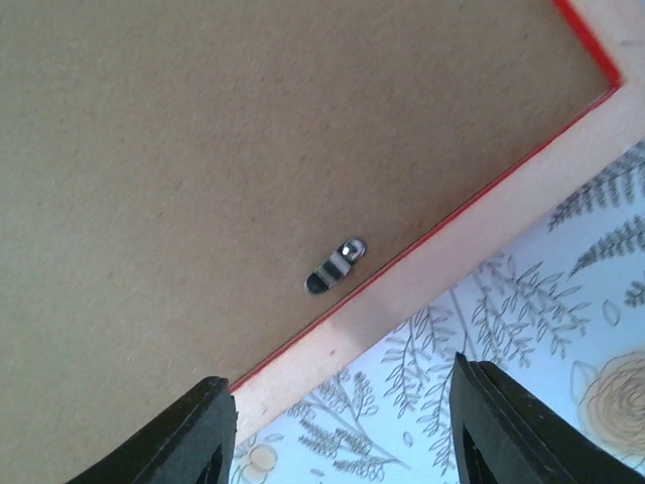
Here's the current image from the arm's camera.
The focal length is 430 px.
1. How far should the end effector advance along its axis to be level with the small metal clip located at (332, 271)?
It's 5.0 centimetres.
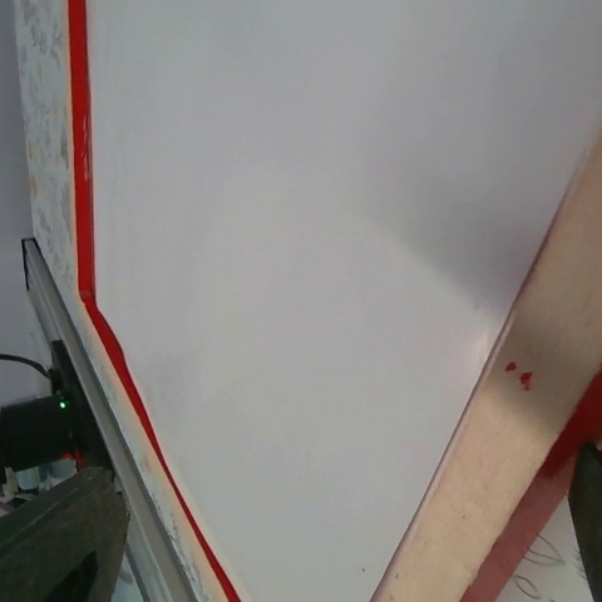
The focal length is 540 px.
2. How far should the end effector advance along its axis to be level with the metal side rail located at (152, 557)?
It's 19.5 centimetres.
